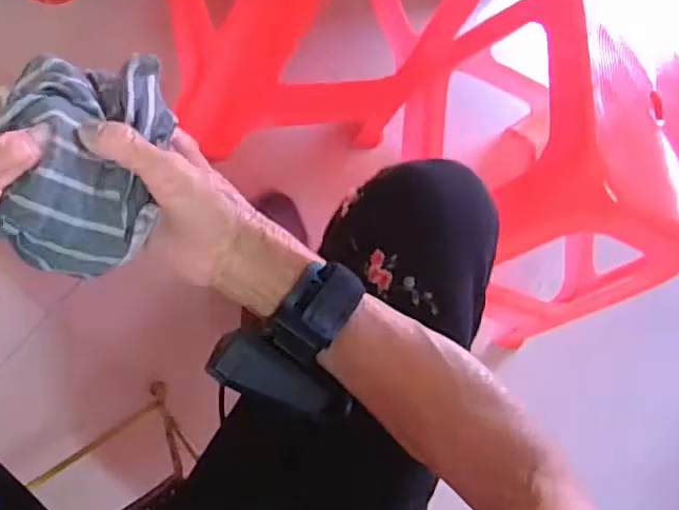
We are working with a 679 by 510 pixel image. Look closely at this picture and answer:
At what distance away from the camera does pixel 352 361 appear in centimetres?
37.8

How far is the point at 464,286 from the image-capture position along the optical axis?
42.9cm

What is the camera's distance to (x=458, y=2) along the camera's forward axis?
71.0 centimetres

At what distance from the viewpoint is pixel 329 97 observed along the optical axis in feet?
2.75

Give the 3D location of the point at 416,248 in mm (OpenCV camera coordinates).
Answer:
(53, -4, 444)

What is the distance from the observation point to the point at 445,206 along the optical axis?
447 mm

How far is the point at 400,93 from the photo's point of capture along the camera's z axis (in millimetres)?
887

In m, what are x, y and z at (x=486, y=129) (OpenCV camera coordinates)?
(0.266, -0.213, 1.108)

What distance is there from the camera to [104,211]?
330mm

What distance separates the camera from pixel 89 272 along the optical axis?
1.127ft

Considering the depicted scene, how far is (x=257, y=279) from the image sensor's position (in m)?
0.36
